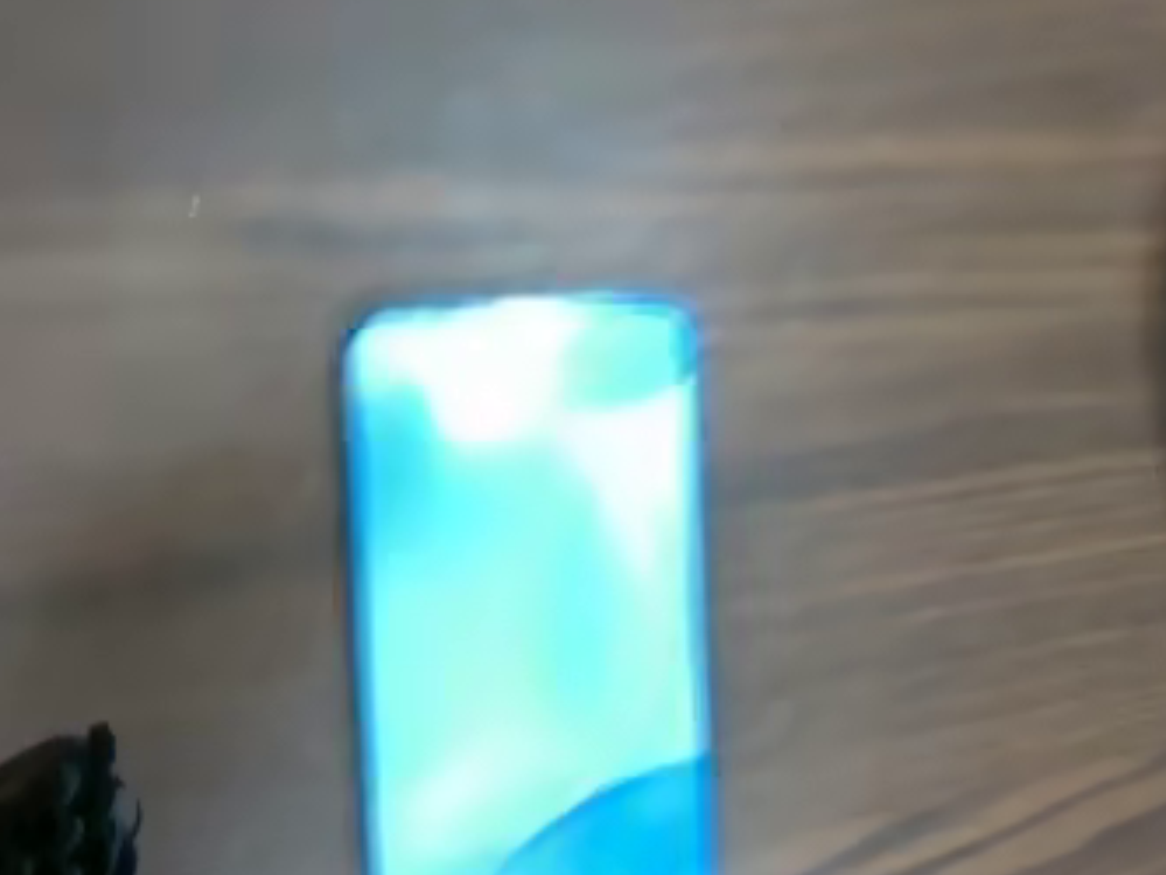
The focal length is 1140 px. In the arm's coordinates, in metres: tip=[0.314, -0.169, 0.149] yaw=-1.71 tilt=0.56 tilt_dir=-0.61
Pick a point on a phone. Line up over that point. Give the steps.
Phone: at (533, 649)
Where the gripper would land: (472, 583)
Error right in the image ≈ 0.014 m
Error up in the image ≈ -0.014 m
Image right, in the arm's axes = (cos(yaw), sin(yaw)) = (cos(-1.71), sin(-1.71)) = (-0.139, -0.990)
Image up, in the arm's axes = (-sin(yaw), cos(yaw)) = (0.990, -0.139)
Move = error right × image right + error up × image up = 0.014 × (-0.139, -0.990) + (-0.014) × (0.990, -0.139) = (-0.016, -0.012) m
New position = tip + move = (0.314, -0.169) + (-0.016, -0.012) = (0.298, -0.181) m
Length of the move = √((-0.016)² + (-0.012)²) = 0.02000 m
Lined up before moving (within 0.02 m)? 0.02000 ≥ 0.02, so no
